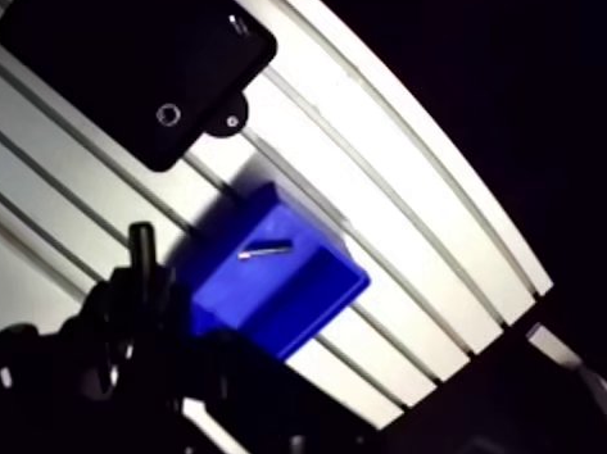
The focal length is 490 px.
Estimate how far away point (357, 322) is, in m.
0.478
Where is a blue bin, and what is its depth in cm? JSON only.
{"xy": [300, 285], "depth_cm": 45.4}
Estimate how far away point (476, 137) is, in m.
1.111
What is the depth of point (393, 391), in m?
0.516
